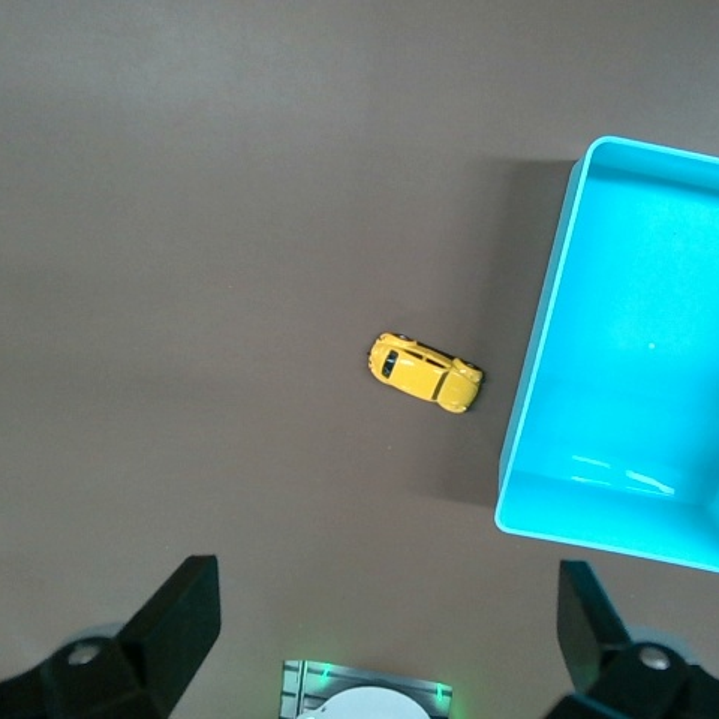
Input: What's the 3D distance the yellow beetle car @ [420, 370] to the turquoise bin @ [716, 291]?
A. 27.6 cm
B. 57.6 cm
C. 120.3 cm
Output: A
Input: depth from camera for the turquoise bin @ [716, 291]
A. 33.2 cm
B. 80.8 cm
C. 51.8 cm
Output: C
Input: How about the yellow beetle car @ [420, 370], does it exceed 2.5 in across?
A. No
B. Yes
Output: A
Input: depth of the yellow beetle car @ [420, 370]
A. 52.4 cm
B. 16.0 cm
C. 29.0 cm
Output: A
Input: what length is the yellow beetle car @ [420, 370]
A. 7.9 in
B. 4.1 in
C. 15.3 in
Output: B
